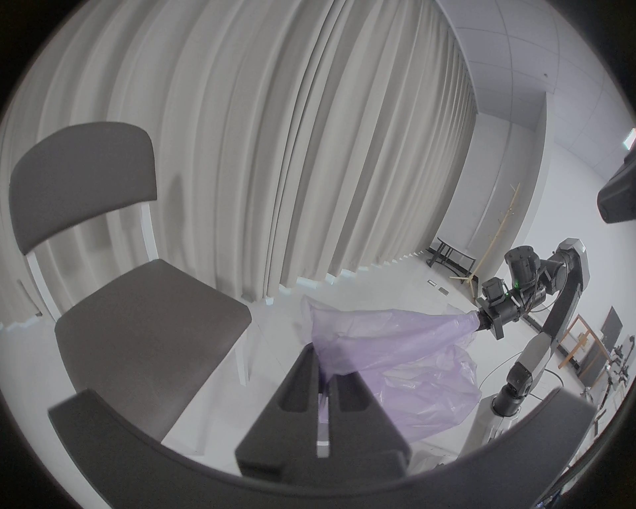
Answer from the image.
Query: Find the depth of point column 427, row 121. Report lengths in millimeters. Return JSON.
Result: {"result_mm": 1089}
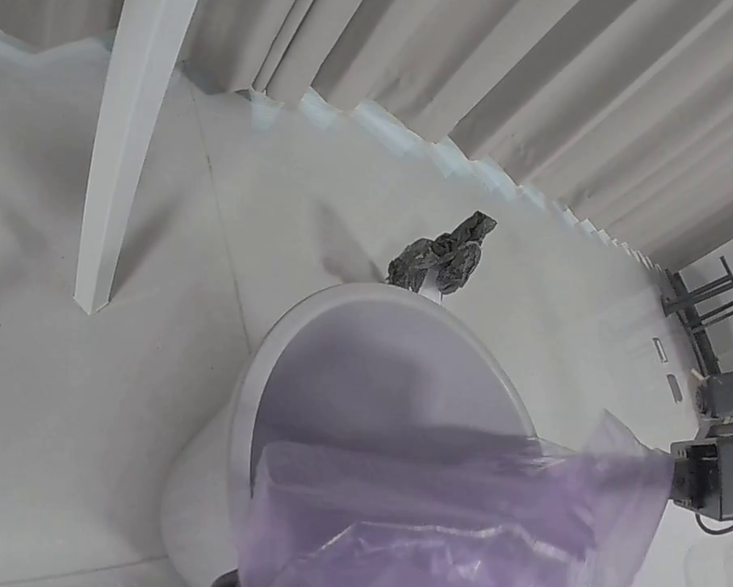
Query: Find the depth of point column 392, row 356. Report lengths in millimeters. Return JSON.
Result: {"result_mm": 302}
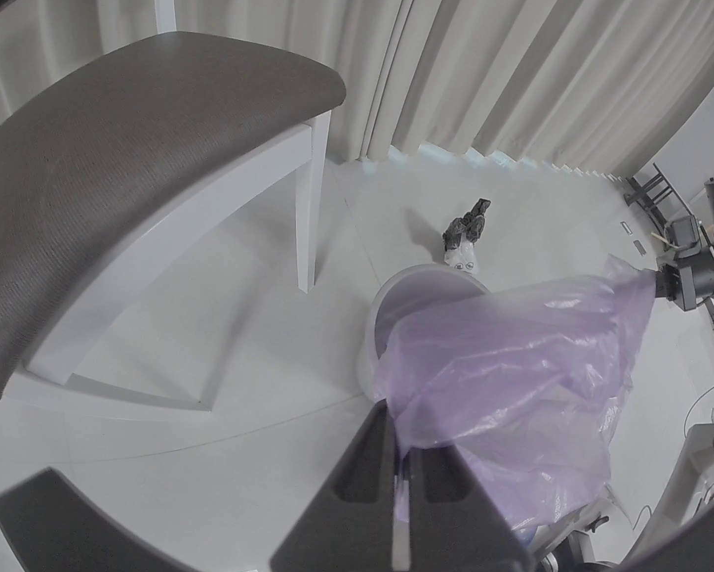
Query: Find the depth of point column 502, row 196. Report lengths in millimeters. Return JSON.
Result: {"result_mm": 907}
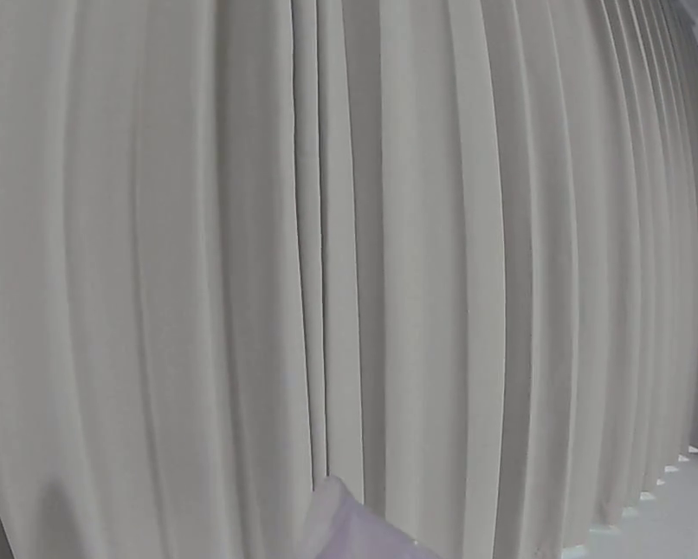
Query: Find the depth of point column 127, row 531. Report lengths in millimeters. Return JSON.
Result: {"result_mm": 544}
